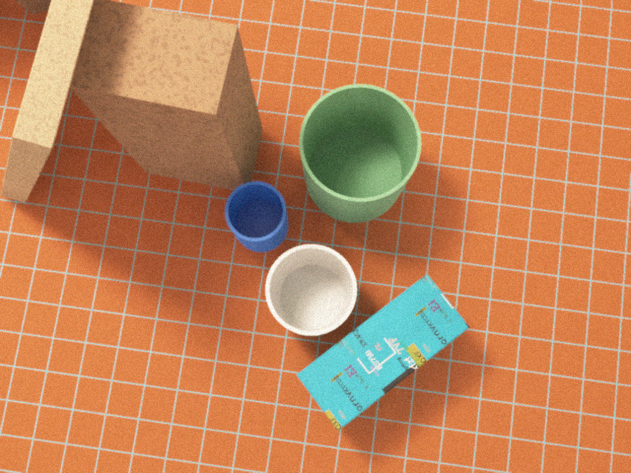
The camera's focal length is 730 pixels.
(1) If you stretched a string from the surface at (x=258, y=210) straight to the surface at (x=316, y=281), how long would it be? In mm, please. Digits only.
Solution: 61
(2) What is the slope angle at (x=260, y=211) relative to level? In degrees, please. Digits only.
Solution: 0
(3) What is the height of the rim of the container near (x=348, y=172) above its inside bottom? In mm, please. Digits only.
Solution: 68
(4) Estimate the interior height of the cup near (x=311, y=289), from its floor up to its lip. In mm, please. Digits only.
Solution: 48
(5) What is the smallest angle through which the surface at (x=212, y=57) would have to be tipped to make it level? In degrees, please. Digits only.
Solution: 0
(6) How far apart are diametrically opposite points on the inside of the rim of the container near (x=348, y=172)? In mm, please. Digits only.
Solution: 67
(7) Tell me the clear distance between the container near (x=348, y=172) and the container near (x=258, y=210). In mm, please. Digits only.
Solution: 18
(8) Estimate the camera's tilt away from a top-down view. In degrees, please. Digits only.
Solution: 10
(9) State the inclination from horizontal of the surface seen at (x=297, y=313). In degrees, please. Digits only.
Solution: 0
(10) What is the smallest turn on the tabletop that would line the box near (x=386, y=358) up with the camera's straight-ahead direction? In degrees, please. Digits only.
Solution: 54
